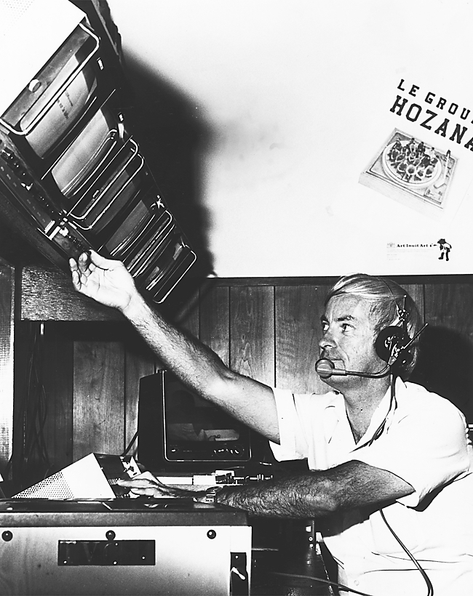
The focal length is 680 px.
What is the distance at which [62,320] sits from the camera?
2123 millimetres

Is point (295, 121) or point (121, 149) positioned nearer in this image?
point (121, 149)

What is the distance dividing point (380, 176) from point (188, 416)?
116cm

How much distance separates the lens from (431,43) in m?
2.37

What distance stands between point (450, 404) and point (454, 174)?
1.24 metres

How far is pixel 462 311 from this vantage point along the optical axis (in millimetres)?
2598

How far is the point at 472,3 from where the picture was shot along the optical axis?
2195mm

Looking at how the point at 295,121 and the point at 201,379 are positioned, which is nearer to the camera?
the point at 201,379

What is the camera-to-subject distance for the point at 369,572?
1656 millimetres

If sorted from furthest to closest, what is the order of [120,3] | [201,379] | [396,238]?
1. [396,238]
2. [120,3]
3. [201,379]

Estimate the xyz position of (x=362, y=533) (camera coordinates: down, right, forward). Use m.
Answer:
(0.59, 0.31, 1.70)

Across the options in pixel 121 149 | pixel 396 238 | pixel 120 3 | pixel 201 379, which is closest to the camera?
pixel 121 149

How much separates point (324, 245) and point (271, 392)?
86 cm

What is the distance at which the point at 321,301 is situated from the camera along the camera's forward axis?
8.63ft

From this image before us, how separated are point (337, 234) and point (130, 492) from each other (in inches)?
55.5

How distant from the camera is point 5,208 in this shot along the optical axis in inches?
49.7

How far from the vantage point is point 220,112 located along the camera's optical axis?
250cm

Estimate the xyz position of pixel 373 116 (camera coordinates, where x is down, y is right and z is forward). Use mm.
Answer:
(-675, 510, 2518)

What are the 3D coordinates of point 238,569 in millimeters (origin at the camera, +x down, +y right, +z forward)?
(427, 3, 1063)

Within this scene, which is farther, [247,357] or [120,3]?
[247,357]

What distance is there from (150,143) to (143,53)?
0.32m

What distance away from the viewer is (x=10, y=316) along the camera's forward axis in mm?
1933

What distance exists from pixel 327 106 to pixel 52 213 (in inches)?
57.5
